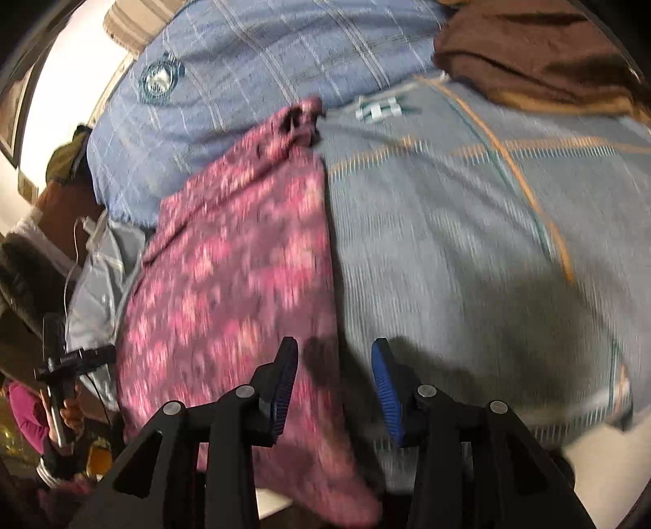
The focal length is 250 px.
**Question:** Can the camera see the blue checked pillow right now? Answer in JSON.
**Answer:** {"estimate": true}

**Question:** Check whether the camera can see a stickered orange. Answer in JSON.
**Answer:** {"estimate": false}

